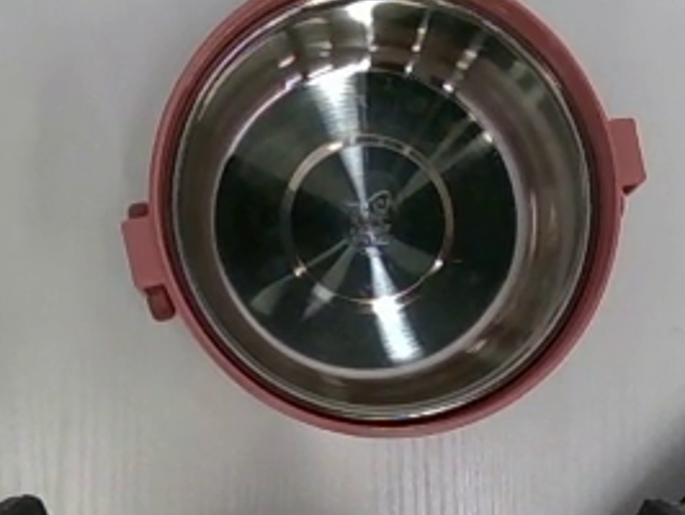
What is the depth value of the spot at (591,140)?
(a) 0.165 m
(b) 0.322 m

b

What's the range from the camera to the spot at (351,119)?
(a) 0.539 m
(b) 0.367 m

b

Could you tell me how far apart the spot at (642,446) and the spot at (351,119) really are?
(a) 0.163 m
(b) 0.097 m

a

